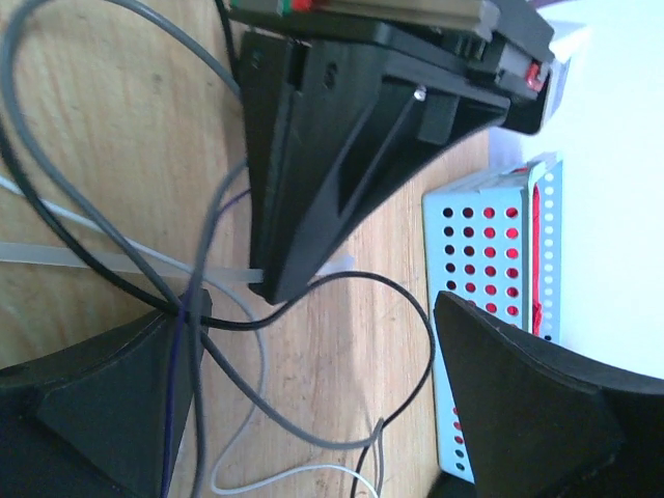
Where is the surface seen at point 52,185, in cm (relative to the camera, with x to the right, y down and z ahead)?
(-7.9, -1.9, 11.3)

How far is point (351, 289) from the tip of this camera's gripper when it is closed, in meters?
0.100

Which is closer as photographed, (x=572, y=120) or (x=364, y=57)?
(x=364, y=57)

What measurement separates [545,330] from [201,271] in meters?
0.459

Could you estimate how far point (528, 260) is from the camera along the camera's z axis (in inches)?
11.30

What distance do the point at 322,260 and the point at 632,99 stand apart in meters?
0.479

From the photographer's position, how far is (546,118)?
7.71 inches

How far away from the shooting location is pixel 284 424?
20.2 cm

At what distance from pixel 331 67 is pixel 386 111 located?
20mm

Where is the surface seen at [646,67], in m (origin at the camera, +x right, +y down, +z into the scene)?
(0.334, -0.197, 0.431)

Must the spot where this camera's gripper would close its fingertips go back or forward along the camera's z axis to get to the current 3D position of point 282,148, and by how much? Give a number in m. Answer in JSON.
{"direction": "back", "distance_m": 0.029}

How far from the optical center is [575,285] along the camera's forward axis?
0.507 metres

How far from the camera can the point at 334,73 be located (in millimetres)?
103

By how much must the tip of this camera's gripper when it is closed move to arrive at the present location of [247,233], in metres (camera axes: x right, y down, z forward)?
(-0.032, -0.026, 0.026)

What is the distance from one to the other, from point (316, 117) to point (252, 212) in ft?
0.128

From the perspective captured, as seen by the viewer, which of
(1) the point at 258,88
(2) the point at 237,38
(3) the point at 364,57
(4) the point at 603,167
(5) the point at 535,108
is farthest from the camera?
(4) the point at 603,167

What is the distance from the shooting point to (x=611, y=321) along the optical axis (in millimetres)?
493

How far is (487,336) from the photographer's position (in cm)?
10.1

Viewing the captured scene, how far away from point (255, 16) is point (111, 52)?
0.047 meters

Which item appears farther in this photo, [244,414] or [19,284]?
[244,414]

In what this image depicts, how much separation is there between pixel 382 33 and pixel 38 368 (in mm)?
100

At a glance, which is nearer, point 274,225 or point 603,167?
point 274,225

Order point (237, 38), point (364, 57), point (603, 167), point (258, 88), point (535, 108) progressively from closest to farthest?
1. point (364, 57)
2. point (258, 88)
3. point (237, 38)
4. point (535, 108)
5. point (603, 167)

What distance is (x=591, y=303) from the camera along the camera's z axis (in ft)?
1.645

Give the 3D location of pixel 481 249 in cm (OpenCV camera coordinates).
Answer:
(11.1, -0.2, 30.6)

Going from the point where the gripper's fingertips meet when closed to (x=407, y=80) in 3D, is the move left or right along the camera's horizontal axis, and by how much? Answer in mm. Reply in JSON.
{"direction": "right", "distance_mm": 24}

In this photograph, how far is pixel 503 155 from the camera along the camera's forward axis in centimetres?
52.2
